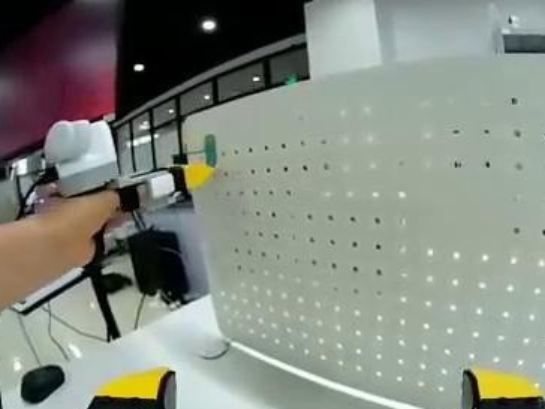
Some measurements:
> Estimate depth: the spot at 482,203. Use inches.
It's about 8.3 in away.
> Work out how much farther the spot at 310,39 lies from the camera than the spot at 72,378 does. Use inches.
Estimated 89.0 in.
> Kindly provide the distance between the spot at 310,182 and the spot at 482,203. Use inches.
6.7 in or so.
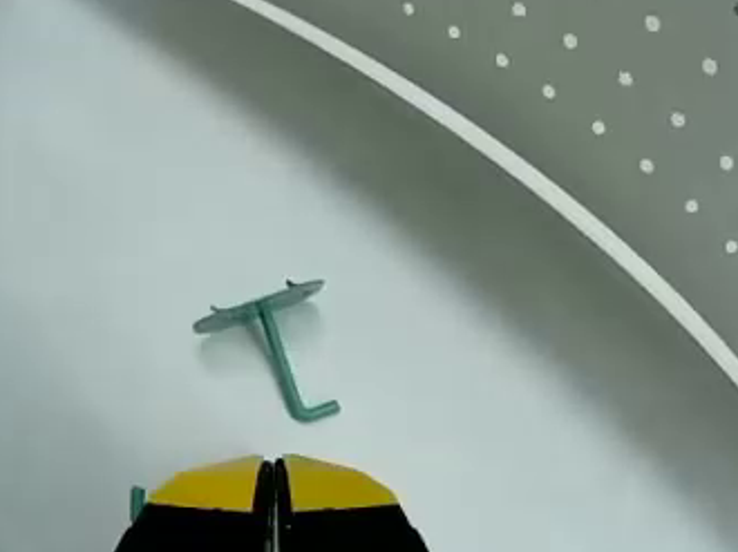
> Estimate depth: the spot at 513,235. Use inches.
It's about 7.8 in away.
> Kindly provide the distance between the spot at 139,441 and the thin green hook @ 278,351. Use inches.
2.1 in or so.
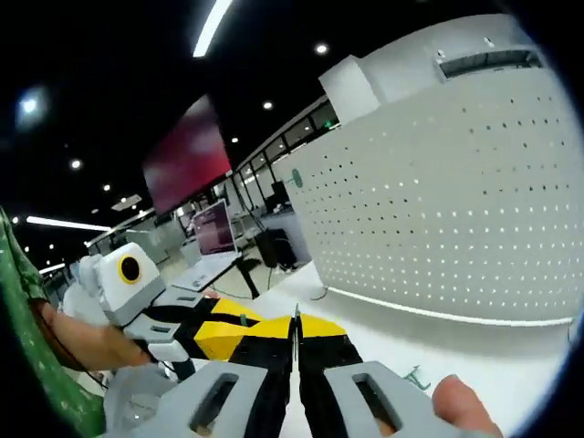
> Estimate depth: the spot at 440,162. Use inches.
It's about 7.4 in away.
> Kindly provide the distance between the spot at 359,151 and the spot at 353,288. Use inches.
12.4 in or so.
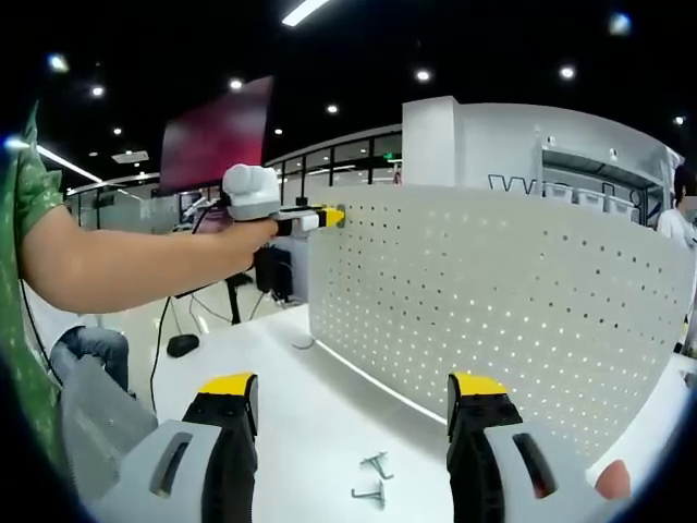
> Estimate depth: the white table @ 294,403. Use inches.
It's about 14.1 in away.
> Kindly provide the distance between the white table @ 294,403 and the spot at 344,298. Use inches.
8.9 in or so.
